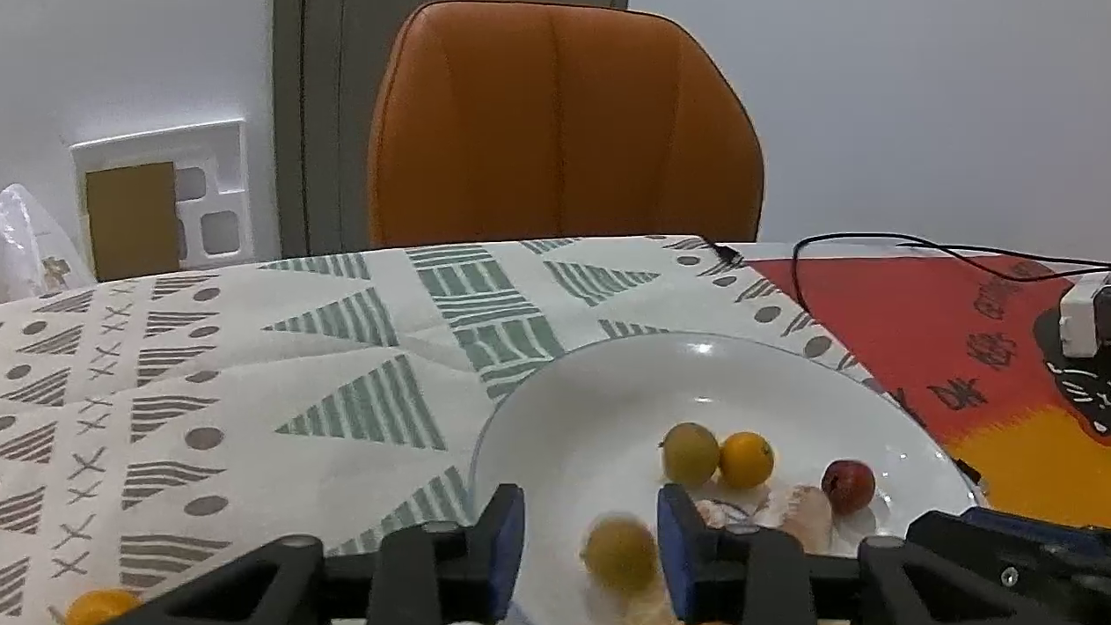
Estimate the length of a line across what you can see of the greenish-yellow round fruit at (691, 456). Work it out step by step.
Real size ≈ 2.6 cm
Opposite edges: (662, 444), (718, 467)
Apparent size = √((718 - 662)² + (467 - 444)²) = 61 px
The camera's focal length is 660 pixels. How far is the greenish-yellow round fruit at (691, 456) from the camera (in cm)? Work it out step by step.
Distance = focal length · real size / apparent size = 660 · 2.6 / 61 = 28.1 cm
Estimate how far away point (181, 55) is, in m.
1.179
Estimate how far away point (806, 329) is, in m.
0.385
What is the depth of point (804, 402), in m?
0.305
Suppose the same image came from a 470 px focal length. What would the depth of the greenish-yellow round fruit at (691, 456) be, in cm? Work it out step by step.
Distance = focal length · real size / apparent size = 470 · 2.6 / 61 = 20.0 cm
